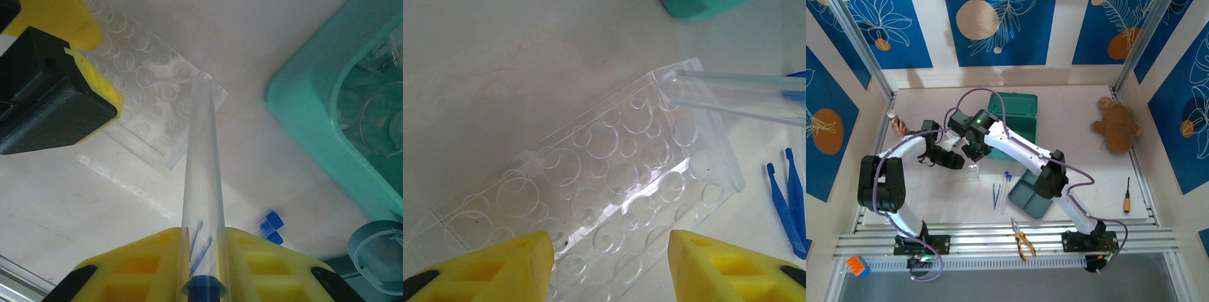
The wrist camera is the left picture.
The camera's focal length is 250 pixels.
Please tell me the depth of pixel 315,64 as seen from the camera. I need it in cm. Approximately 14.0 cm
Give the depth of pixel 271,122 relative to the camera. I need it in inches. Approximately 8.8 in
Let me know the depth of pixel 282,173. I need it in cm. Approximately 23.5 cm
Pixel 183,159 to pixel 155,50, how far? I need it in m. Approximately 0.097 m
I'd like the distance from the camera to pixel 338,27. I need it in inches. Approximately 6.2 in
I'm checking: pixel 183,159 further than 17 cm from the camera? Yes
